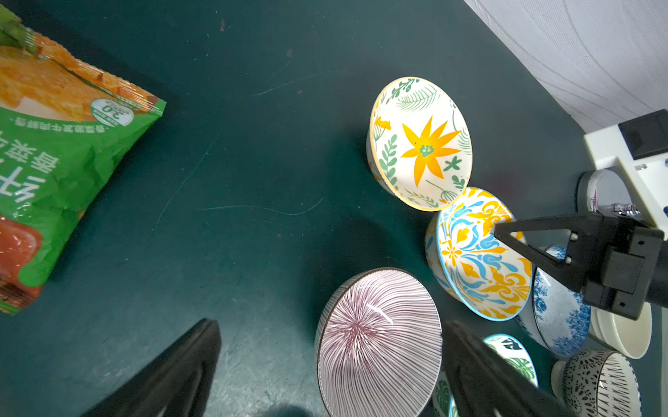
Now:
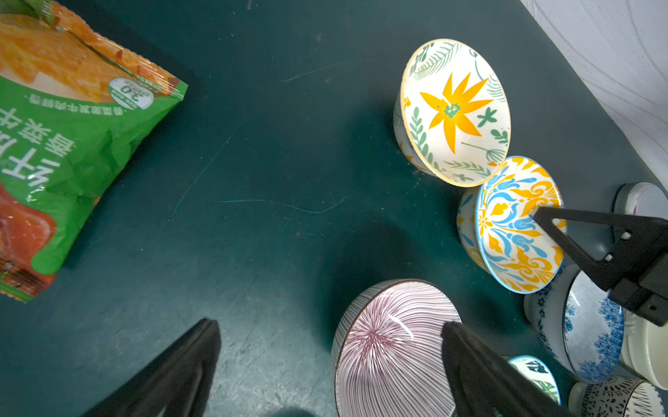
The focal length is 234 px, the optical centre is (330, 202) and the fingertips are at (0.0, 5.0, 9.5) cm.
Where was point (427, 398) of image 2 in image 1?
[411, 382]
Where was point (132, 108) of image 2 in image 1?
[114, 125]
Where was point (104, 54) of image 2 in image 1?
[85, 78]
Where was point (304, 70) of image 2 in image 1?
[277, 84]
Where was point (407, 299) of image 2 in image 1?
[386, 289]
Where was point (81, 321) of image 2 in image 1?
[69, 332]
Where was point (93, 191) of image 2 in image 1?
[77, 205]
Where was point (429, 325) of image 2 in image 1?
[409, 312]
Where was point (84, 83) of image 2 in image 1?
[67, 104]
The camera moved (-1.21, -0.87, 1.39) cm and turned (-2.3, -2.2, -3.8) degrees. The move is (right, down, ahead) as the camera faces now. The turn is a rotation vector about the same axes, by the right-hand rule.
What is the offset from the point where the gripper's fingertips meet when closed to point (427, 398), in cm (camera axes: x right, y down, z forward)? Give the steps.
Match in image 1: (411, 382)
Lens distortion: small
With the camera's turn undone = (411, 382) rotated by (2.3, 2.2, 3.8) degrees = (407, 375)
Shift in y = 375 - 398 = -23 px
Pixels from centre = 375 - 202 = 173 px
Depth = (focal length · move down - pixels from centre · move ahead) / shift = (234 · (-0.87) - 173 · 1.39) / (-23) = (-203.58 - 240.47) / (-23) = -444.05 / (-23) = 19.3 cm
Right of the camera ≈ 8.0 cm
Down from the camera ≈ 15.2 cm
Offset = (right, down, depth) - fingertips = (8.0, 15.2, 19.3) - (0.0, 5.0, 9.5) = (8.0, 10.2, 9.8) cm
Between the fingers? no
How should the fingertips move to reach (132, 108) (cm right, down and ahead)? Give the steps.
Match in image 1: (114, 125)
Lens distortion: small
With the camera's turn undone = (114, 125) rotated by (2.3, 2.2, 3.8) degrees = (133, 104)
Shift in y = 104 - 108 = -4 px, too small to triangulate
Depth by eye ≈ 13.9 cm
Right of the camera ≈ -11.8 cm
Down from the camera ≈ -5.3 cm
Offset = (right, down, depth) - fingertips = (-11.8, -5.3, 13.9) - (0.0, 5.0, 9.5) = (-11.8, -10.3, 4.4) cm
Between the fingers? no
